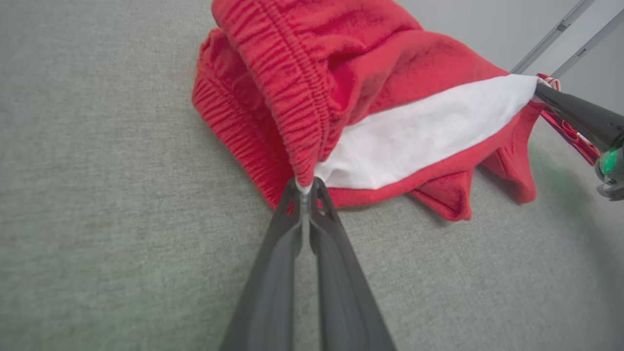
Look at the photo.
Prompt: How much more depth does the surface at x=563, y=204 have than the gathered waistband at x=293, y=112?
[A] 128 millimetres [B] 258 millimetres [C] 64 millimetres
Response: A

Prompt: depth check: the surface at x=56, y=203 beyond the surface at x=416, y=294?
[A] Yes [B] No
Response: B

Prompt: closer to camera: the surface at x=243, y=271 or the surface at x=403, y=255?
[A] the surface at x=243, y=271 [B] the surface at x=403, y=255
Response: A

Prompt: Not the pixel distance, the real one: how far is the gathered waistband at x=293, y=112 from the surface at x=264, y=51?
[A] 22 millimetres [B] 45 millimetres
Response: A

